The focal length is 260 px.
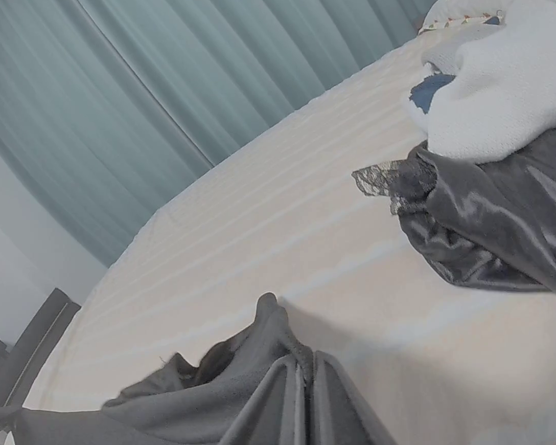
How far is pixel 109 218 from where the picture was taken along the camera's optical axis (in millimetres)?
1954

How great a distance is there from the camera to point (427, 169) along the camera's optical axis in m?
0.15

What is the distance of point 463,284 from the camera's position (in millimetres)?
133

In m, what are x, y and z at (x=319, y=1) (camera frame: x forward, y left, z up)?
(1.042, -0.179, 1.065)

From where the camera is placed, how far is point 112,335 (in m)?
0.47

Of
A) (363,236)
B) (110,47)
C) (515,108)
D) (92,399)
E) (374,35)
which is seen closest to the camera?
(515,108)

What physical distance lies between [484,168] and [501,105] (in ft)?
0.14

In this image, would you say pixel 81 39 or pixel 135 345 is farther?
pixel 81 39

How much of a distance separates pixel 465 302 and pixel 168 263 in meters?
0.55

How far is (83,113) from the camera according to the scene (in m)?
1.47

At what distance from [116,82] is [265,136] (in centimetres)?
112.5

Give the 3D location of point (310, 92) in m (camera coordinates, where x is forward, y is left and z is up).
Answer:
(1.305, -0.164, 0.682)

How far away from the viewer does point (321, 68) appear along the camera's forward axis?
4.039 ft

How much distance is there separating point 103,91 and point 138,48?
1.206ft

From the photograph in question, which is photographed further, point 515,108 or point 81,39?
point 81,39

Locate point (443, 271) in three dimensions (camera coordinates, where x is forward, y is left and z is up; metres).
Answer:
(0.147, -0.103, -0.031)

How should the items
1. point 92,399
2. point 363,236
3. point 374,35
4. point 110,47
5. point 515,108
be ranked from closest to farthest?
1. point 515,108
2. point 363,236
3. point 92,399
4. point 374,35
5. point 110,47

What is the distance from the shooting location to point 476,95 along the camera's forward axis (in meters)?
0.14

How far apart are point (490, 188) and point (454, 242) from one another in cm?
3.8

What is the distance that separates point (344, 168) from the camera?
351mm

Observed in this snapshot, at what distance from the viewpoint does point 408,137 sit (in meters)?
0.30

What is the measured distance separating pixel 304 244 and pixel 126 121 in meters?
1.69
